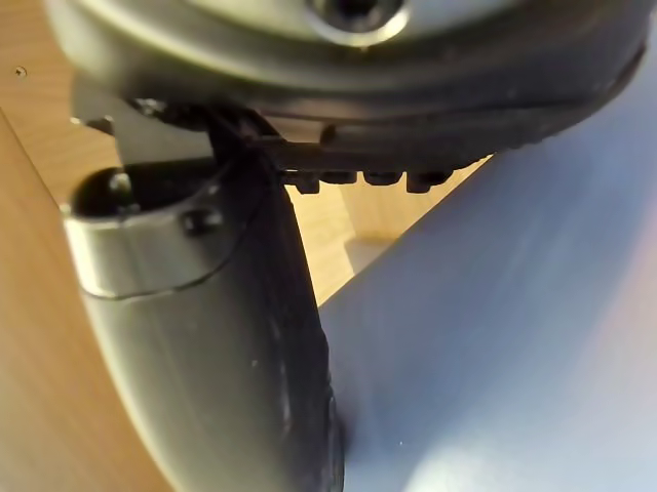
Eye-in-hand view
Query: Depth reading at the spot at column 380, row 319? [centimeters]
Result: 10.5 cm
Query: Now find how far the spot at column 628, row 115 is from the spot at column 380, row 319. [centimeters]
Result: 10.6 cm
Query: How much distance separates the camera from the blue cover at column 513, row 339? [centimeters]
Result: 8.6 cm
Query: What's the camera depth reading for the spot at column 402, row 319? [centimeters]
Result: 10.2 cm
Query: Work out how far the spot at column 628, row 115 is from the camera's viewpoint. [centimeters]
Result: 9.8 cm
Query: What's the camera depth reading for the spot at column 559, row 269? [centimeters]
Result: 9.0 cm
